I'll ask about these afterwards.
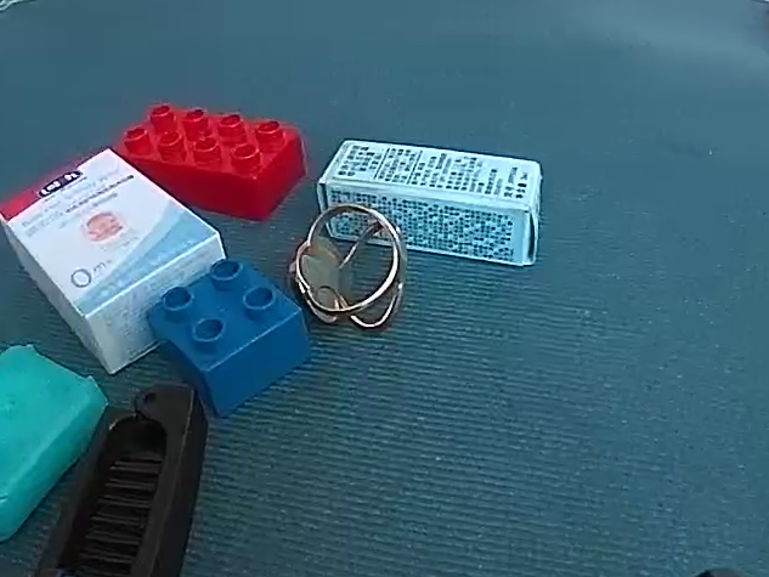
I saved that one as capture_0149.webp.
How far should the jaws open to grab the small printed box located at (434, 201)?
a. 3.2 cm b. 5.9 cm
a
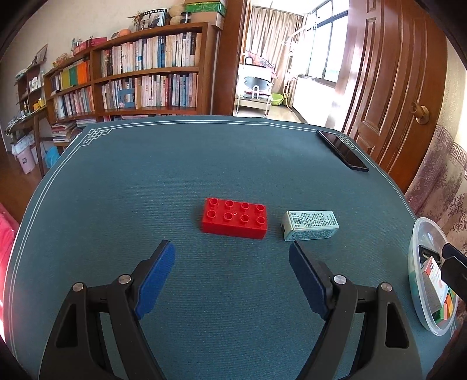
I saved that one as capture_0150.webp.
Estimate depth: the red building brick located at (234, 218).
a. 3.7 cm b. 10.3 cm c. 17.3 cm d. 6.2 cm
c
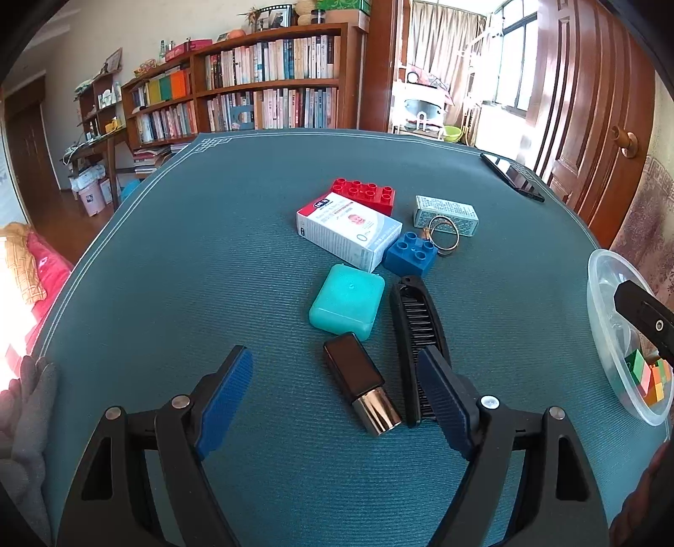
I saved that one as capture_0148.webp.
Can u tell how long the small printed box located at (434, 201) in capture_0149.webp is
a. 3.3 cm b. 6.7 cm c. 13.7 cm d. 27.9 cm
b
